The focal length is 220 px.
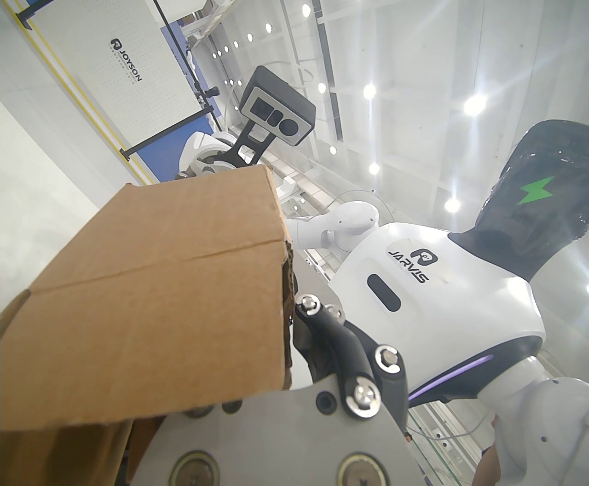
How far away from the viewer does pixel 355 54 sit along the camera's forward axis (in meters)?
3.964

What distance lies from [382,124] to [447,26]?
5.751 feet

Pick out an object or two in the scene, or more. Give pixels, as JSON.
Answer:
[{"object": "carton", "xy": [152, 299]}]

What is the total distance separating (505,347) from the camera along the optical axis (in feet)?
0.817

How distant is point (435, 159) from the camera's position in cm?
398.5

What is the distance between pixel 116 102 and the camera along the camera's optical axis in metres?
2.206

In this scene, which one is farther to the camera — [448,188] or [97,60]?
[448,188]

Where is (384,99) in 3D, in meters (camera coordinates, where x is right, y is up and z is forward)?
(1.965, 2.807, 4.043)

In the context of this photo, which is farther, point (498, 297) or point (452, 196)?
point (452, 196)

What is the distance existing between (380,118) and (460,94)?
54.94 inches

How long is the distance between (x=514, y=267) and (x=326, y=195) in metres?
6.419

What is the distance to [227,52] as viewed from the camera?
6.119m

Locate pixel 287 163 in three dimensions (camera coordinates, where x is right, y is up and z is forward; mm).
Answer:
(195, 2767, 7286)

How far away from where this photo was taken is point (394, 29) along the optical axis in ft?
10.739

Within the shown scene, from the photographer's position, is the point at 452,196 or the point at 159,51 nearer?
the point at 159,51

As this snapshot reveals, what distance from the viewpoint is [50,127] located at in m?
1.431

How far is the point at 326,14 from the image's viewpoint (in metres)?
3.851

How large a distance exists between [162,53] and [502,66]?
431.6cm
